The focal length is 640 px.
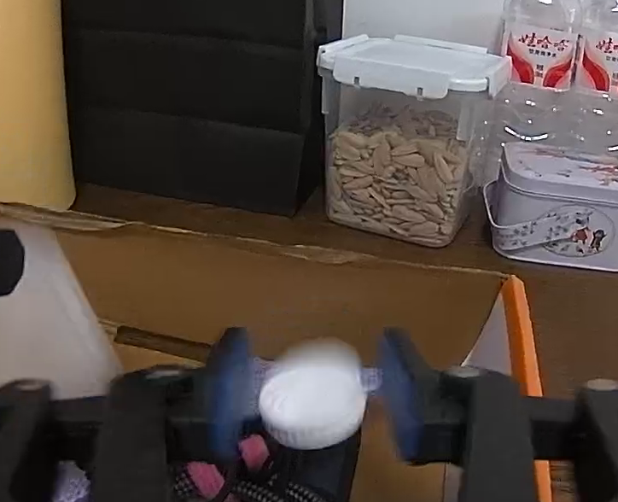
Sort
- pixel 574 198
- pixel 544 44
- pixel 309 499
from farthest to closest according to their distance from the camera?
pixel 544 44 → pixel 574 198 → pixel 309 499

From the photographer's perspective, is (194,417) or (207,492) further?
(207,492)

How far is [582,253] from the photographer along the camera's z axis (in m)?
0.419

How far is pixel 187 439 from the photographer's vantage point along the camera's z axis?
0.287ft

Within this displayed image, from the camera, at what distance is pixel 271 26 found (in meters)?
0.424

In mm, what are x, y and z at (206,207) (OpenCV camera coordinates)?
(-81, -34, 498)

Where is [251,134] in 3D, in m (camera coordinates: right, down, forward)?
(-0.043, -0.086, 0.463)

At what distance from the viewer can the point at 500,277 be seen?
27.0 centimetres

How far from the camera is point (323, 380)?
14.4cm

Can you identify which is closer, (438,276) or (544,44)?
(438,276)

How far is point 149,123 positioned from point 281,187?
11.8cm

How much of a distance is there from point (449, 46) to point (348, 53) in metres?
0.106

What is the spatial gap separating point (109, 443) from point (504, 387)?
59 mm

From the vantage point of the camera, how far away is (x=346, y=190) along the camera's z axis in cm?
45.2

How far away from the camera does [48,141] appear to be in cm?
42.1

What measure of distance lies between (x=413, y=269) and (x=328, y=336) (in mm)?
56

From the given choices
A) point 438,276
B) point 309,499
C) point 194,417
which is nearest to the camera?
point 194,417

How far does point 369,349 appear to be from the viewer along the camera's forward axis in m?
0.305

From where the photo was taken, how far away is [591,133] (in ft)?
1.503

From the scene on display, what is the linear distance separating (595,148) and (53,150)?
412 mm

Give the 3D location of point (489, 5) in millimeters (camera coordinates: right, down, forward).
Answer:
(151, -202, 488)

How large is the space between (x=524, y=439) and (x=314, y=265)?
213mm
